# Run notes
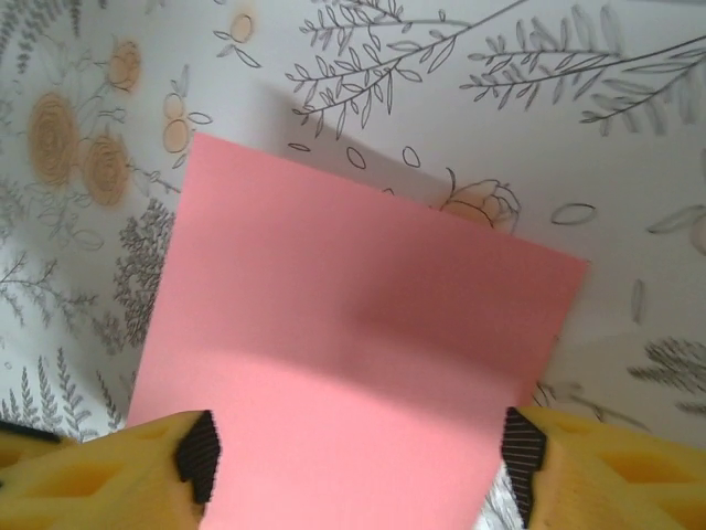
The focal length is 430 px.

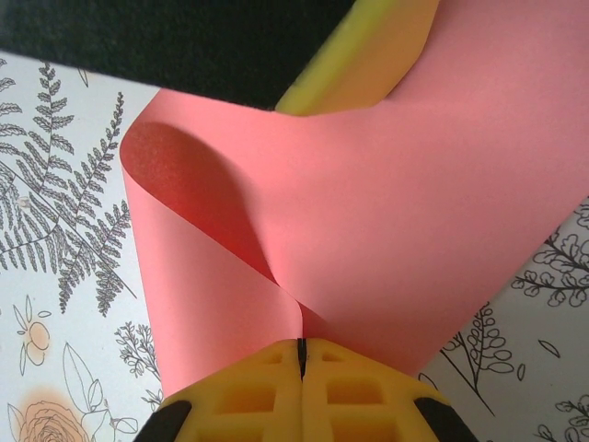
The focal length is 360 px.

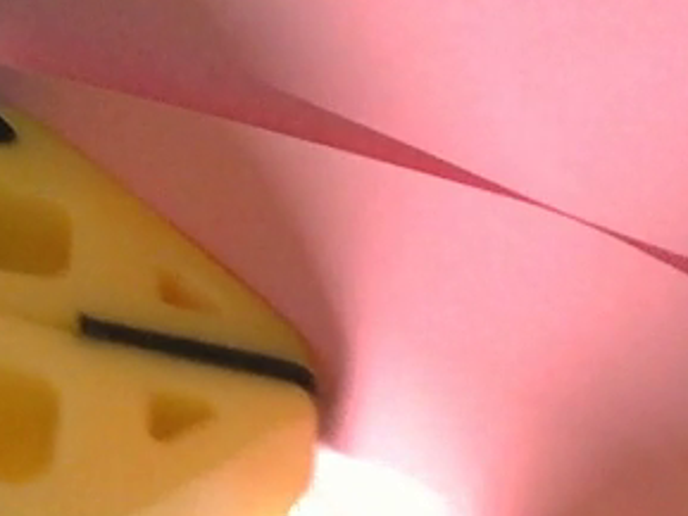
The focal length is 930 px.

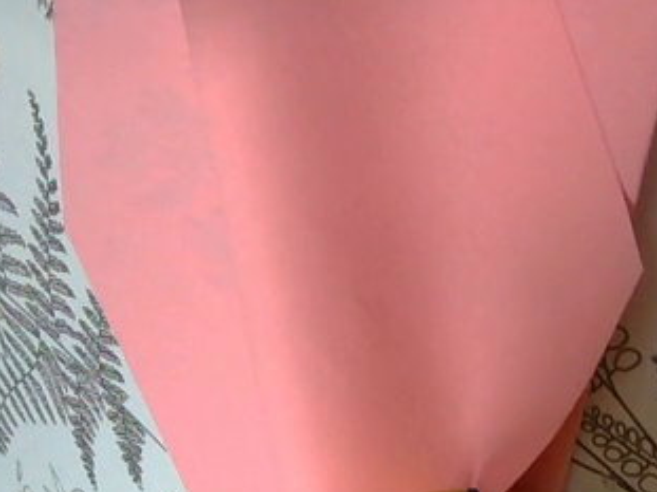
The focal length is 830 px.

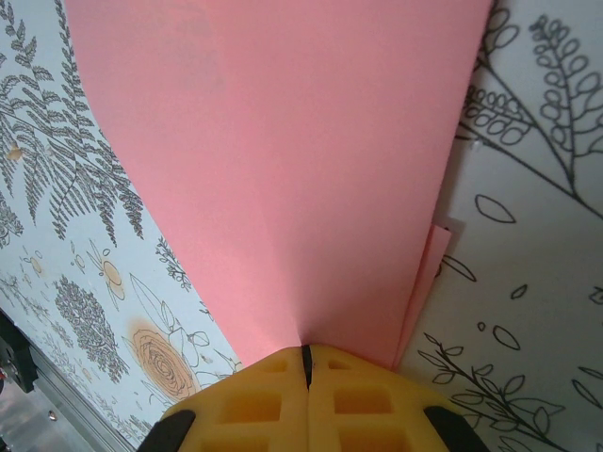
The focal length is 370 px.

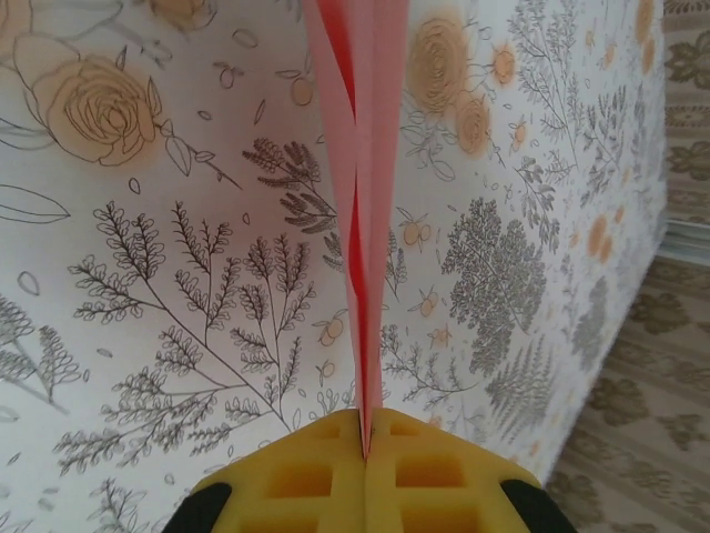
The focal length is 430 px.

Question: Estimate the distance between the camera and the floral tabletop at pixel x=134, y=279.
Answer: The camera is 13.0 cm from the floral tabletop at pixel x=134, y=279.

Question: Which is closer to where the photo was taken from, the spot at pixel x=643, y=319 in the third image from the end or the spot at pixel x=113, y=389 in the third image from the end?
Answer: That's the spot at pixel x=643, y=319 in the third image from the end.

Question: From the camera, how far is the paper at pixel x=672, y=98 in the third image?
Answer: Maybe 5.8 cm.

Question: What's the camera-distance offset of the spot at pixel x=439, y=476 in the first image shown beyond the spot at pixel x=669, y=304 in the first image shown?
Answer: Around 2.1 cm deeper.

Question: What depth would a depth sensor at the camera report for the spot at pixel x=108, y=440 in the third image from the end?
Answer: About 16.3 cm.

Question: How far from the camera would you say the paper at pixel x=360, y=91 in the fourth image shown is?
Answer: The camera is 8.4 cm from the paper at pixel x=360, y=91 in the fourth image shown.

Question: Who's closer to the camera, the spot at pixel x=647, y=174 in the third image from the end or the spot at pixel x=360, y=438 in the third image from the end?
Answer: I'd say the spot at pixel x=647, y=174 in the third image from the end.

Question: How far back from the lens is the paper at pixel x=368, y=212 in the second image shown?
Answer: Roughly 8.6 cm from the viewpoint.

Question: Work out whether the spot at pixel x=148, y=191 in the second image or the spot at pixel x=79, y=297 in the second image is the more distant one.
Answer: The spot at pixel x=79, y=297 in the second image sits farther back.

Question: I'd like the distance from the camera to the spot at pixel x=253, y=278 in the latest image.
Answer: Maybe 15.9 cm.

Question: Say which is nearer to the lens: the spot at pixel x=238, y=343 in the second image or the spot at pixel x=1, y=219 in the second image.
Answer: I'd say the spot at pixel x=238, y=343 in the second image.

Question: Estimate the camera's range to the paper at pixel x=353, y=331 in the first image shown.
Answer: The camera is 10.6 cm from the paper at pixel x=353, y=331 in the first image shown.

